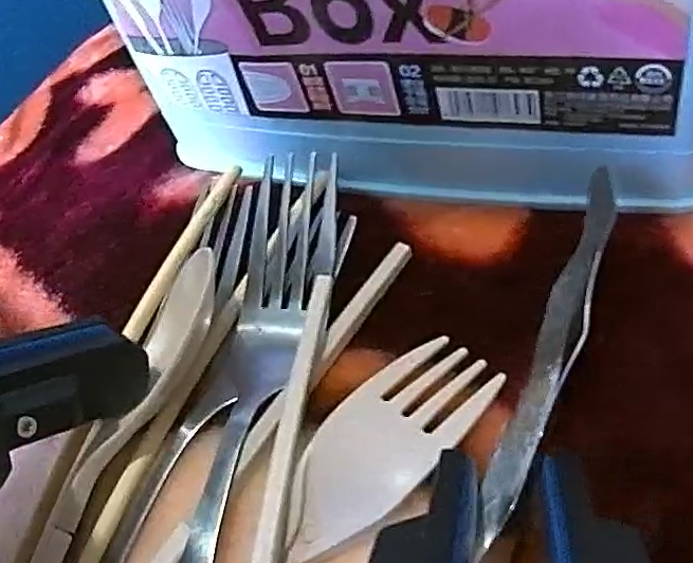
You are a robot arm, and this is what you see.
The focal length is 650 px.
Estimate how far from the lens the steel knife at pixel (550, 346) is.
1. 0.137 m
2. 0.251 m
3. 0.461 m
1
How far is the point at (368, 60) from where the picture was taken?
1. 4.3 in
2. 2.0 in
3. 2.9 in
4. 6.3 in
4
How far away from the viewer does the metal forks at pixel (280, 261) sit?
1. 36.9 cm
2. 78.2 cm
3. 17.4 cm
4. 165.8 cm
3
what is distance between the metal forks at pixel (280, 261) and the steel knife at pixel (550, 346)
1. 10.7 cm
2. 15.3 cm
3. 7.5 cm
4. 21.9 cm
3
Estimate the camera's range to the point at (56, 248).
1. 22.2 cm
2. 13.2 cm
1
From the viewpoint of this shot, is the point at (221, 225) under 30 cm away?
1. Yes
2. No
1
